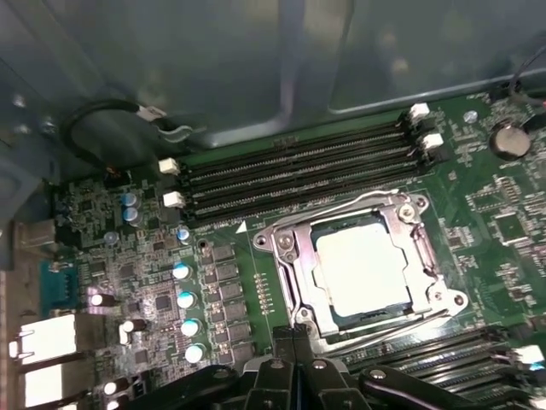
Query: Is the cpu at (360, 265) nearer the camera than the spot at (395, 136), or is it the reverse?
Result: The cpu at (360, 265) is closest.
Query: Compute the depth difference, the metal-framed socket at (291, 265) minus the spot at (72, 62).
Result: Something like 5.2 cm.
Query: Is it the spot at (255, 389) or the spot at (69, 307) that's farther from the camera?
Result: the spot at (69, 307)
Query: Could you estimate how far the green motherboard at (495, 223) is from the camera?
Result: 19.1 cm.
